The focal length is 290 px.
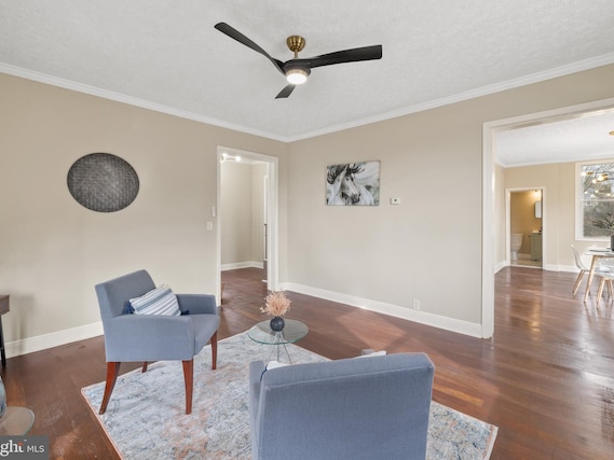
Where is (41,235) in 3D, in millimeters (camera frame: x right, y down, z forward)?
(-2620, 53, 3042)

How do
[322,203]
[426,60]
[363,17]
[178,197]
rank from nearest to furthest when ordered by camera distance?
[363,17]
[426,60]
[178,197]
[322,203]

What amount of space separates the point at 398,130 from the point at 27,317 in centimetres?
455

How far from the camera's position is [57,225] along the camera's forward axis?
3.13m

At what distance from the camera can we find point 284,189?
5343 mm

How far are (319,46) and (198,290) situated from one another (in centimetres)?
336

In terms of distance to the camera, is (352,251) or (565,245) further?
(565,245)

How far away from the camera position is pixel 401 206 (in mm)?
3834

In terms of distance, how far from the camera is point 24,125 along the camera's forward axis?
293 centimetres

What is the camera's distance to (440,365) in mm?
2601

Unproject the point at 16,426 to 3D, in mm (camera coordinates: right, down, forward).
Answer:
(-1086, 737, 1157)

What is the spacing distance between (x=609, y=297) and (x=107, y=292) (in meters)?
6.73

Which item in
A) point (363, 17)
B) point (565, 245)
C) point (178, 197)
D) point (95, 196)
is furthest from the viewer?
point (565, 245)

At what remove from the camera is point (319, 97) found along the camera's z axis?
343cm

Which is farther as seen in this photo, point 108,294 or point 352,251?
point 352,251

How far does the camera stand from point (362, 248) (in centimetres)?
432

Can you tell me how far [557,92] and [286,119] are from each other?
10.1ft

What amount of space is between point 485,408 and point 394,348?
1.02 meters

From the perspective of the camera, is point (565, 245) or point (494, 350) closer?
point (494, 350)

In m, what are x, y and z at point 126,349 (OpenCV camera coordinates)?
(-1.24, 0.83, 2.10)

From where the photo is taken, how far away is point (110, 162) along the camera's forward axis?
3398mm

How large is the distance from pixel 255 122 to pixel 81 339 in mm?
3411

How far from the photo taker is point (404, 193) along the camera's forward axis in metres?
3.81
